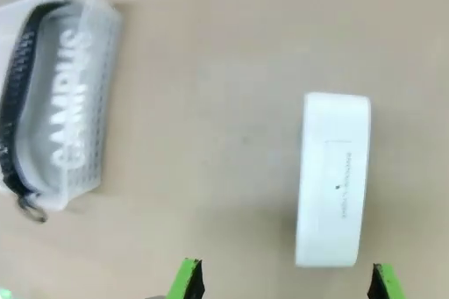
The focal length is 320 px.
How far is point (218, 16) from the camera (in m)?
0.29
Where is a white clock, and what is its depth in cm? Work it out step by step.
Position in the image: (333, 178)
Edge pixels: (329, 266), (337, 94)
Size in pixels = sqrt((337 - 329)^2 + (266 - 94)^2) = 172 px
True size: about 13.6 cm
Depth = focal length * true size / size in pixels = 320 * 13.6 / 172 = 25.3 cm
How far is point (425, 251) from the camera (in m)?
0.29
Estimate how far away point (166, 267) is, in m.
0.32
